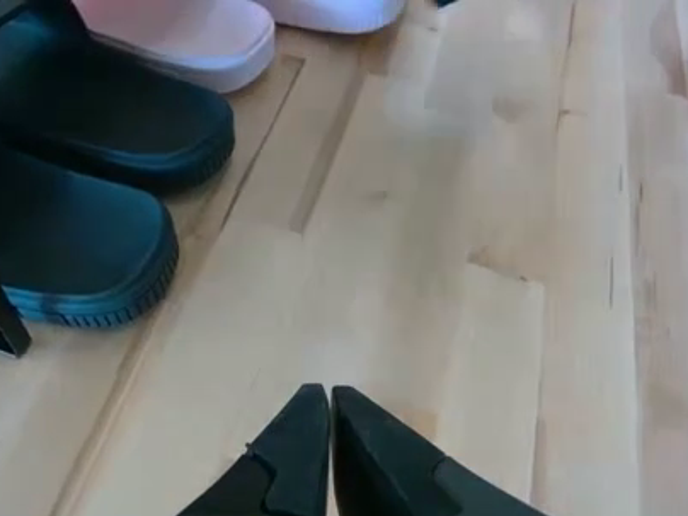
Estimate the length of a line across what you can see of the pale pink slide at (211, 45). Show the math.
Real size ≈ 10.3 cm
Endpoints: (109, 45), (273, 45)
Apparent size = 273 - 109 = 164 px
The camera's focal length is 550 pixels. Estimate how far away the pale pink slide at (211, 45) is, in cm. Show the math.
Distance from the camera = focal length · real size / apparent size = 550 · 10.3 / 164 = 34.5 cm
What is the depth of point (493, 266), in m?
0.30
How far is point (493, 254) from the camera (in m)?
0.30
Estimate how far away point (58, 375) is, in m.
0.25
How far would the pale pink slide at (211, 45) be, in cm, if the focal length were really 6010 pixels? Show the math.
Distance from the camera = focal length · real size / apparent size = 6010 · 10.3 / 164 = 377.5 cm
